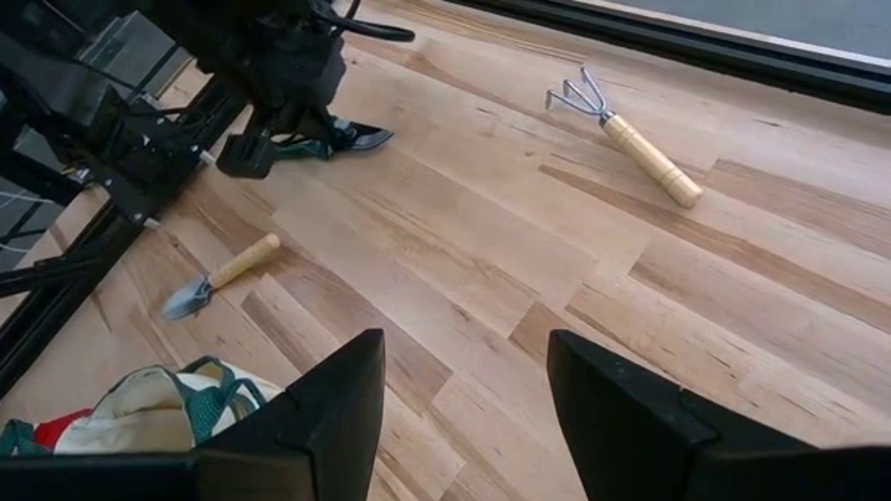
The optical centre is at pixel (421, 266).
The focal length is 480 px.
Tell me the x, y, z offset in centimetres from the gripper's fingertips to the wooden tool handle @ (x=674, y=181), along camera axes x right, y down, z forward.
(16.8, -8.0, 23.6)

